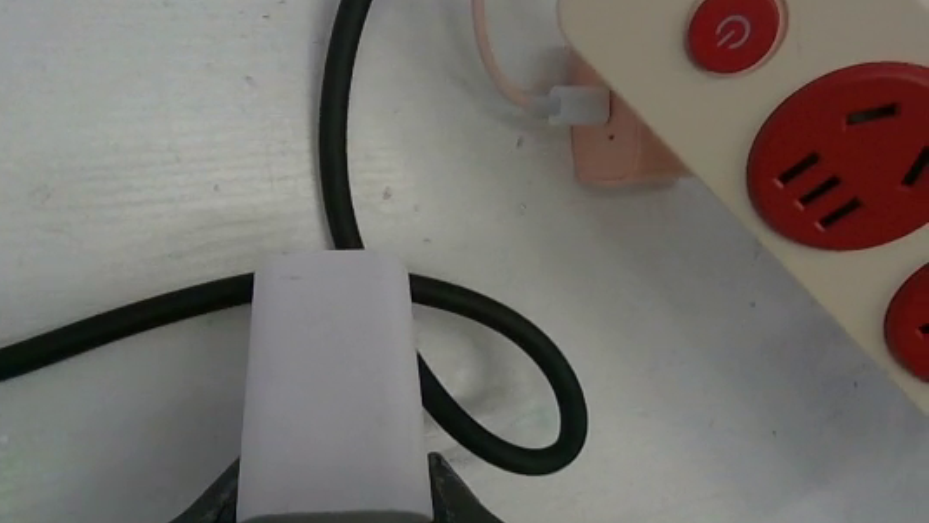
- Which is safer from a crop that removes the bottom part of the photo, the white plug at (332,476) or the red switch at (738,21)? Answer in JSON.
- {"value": "the red switch"}
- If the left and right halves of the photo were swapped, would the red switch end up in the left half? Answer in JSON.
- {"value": "yes"}
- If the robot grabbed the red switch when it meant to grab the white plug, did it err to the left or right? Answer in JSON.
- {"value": "right"}
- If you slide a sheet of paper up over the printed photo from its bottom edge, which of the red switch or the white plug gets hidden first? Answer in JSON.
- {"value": "the white plug"}
